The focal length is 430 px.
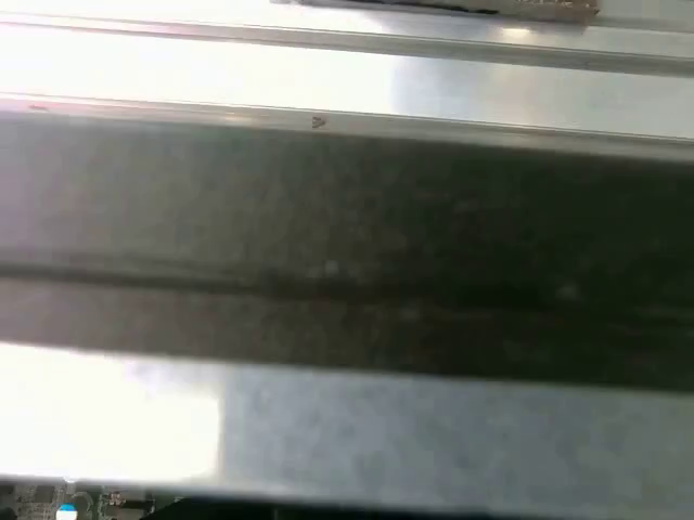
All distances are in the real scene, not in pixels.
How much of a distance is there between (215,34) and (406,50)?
0.092m

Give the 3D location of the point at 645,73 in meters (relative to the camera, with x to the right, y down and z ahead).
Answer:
(0.143, -0.091, 0.202)

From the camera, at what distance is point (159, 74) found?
0.667 ft

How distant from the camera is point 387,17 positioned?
8.06 inches

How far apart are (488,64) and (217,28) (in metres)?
0.131

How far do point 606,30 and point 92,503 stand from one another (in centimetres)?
30.4

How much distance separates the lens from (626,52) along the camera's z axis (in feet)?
0.664

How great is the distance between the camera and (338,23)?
0.672ft

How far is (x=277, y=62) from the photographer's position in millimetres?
204

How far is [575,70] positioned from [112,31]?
0.223 meters

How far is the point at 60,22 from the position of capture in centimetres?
20.4

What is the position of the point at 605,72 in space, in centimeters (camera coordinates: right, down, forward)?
(12.4, -9.2, 20.2)

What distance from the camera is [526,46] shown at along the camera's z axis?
203 millimetres

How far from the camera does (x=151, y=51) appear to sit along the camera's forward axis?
0.204 m

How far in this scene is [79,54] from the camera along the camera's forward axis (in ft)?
0.667

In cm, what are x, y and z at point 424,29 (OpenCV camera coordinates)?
(3.8, -11.3, 20.4)
